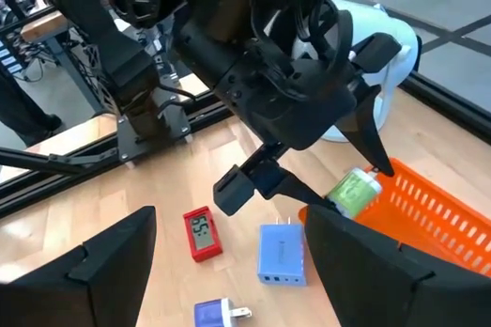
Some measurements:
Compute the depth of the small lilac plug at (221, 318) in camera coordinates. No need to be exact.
Roughly 28 cm.
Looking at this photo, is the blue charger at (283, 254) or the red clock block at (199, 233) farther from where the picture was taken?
The red clock block.
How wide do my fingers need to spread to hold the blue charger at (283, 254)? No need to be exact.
Roughly 4 cm.
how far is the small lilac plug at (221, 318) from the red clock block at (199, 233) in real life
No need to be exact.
Roughly 11 cm.
